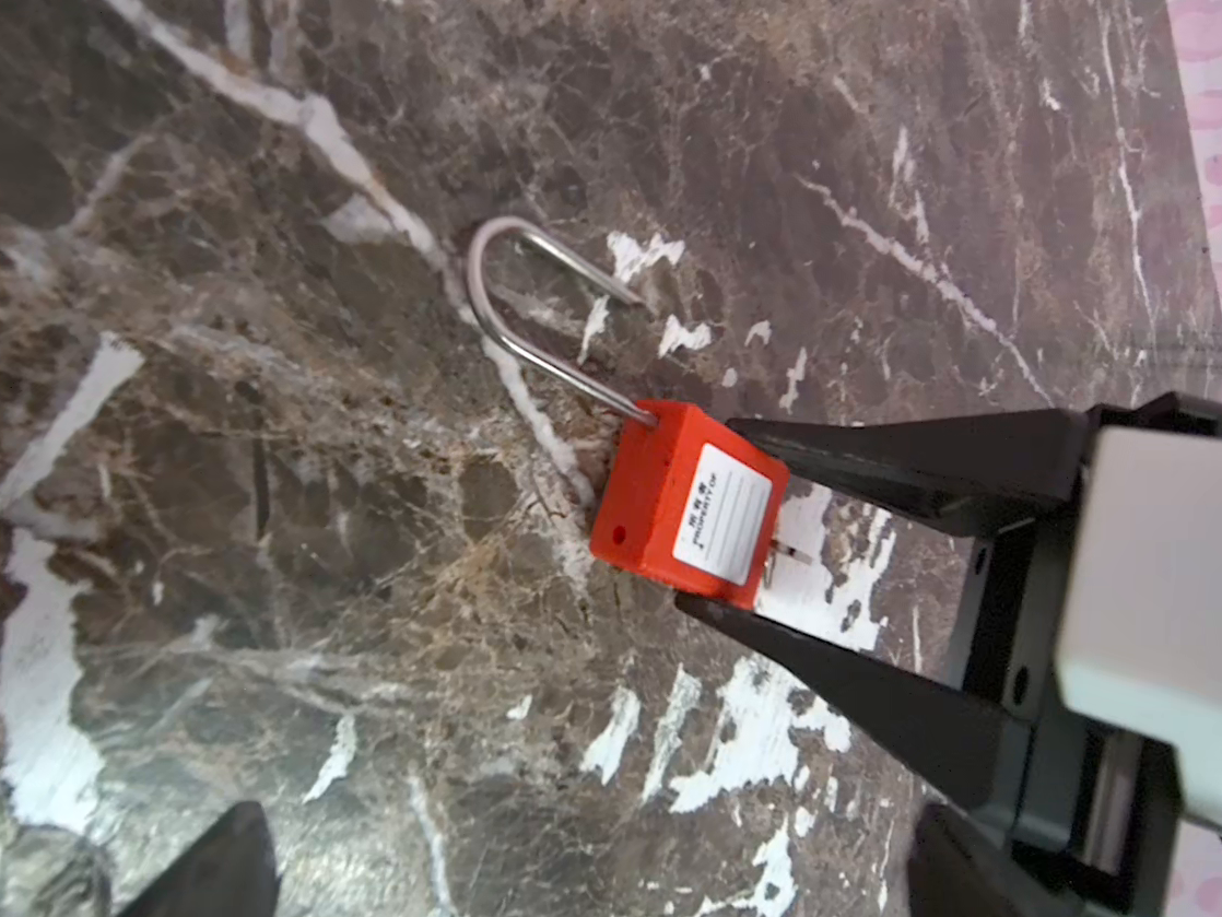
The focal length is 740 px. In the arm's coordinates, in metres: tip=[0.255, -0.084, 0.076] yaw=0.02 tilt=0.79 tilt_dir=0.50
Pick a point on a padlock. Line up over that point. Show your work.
Padlock: at (694, 492)
Going straight down, the gripper lands at: (340, 666)
Error right in the image: about 0.077 m
Error up in the image: about 0.025 m
Image right, in the arm's axes = (cos(yaw), sin(yaw)) = (cos(0.02), sin(0.02)) = (1.000, 0.020)
Image up, in the arm's axes = (-sin(yaw), cos(yaw)) = (-0.020, 1.000)
Move = error right * image right + error up * image up = 0.077 * (1.000, 0.020) + 0.025 * (-0.020, 1.000) = (0.076, 0.027) m
Target = tip + move = (0.255, -0.084) + (0.076, 0.027) = (0.331, -0.057) m
Distance to move = sqrt(0.076^2 + 0.027^2) = 0.081 m
Lined up before moving (within 0.02 m)? 0.081 >= 0.02, so no
